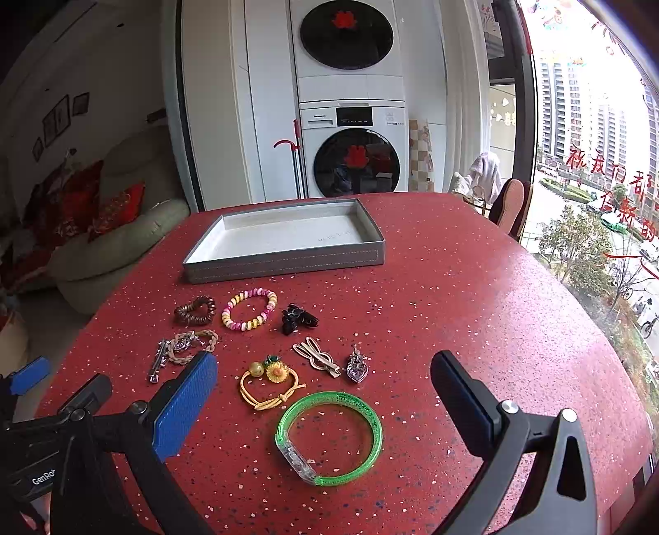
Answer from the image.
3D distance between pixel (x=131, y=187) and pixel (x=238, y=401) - 1.698 m
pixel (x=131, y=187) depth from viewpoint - 1.206 m
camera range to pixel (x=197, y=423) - 0.171 m
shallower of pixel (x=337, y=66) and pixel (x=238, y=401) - pixel (x=238, y=401)
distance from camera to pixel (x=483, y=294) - 0.275 m
